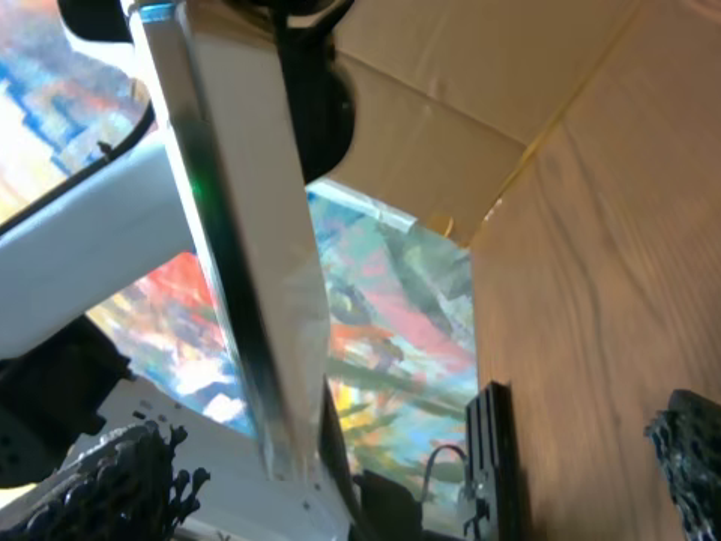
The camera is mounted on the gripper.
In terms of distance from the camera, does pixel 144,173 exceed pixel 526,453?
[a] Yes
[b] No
b
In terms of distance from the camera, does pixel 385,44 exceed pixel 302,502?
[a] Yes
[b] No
a
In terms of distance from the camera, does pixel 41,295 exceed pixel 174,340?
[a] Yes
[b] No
b
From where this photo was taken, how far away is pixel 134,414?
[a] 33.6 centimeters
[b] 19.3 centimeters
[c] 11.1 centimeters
a
